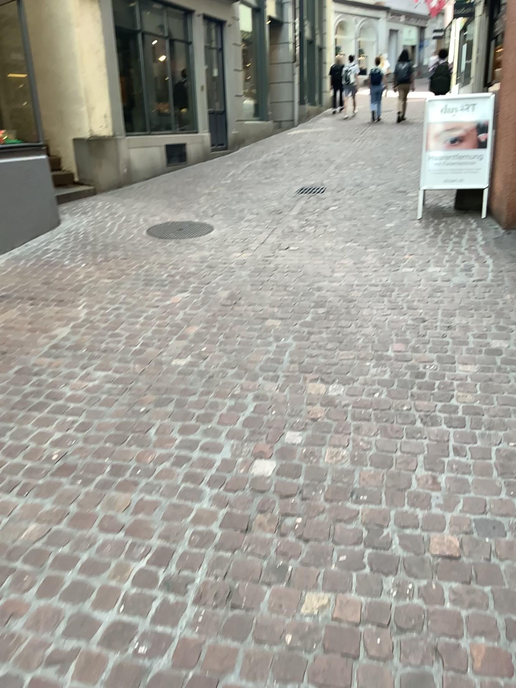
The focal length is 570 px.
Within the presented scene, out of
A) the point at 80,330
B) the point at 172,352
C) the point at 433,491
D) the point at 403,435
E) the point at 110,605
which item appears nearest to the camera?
the point at 110,605

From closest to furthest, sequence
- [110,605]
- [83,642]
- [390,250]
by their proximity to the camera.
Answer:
[83,642], [110,605], [390,250]

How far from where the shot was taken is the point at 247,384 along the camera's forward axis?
9.84ft

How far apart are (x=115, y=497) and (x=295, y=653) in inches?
38.1

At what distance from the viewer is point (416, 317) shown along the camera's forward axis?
11.9 ft

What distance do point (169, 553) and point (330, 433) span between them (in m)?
0.92

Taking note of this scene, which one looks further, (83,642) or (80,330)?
(80,330)

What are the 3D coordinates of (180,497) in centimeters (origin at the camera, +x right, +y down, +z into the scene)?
(-30, 63, 223)

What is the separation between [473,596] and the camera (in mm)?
1723

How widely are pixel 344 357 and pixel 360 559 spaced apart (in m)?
1.46

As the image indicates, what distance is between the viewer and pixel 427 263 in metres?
4.55

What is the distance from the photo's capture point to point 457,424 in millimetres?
2531

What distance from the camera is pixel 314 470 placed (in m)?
2.32

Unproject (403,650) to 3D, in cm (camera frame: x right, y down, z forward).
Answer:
(40, 86, 158)

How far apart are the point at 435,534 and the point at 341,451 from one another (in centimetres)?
57

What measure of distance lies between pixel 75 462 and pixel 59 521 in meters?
0.37

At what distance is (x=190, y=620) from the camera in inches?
66.8

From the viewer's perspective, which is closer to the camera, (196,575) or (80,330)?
(196,575)

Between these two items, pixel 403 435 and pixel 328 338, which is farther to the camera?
pixel 328 338

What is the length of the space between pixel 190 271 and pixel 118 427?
2.27 meters

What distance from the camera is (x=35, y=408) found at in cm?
291

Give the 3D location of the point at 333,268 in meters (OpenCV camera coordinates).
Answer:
(0.62, -0.55, 4.62)

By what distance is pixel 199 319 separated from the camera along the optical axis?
3.83 m
